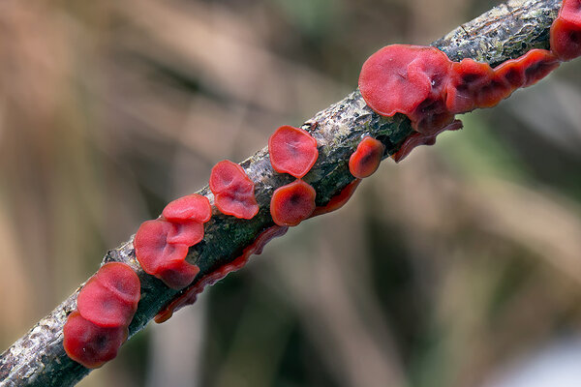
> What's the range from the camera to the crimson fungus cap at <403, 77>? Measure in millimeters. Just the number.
89
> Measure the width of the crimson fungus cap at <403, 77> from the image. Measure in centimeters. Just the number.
1.0
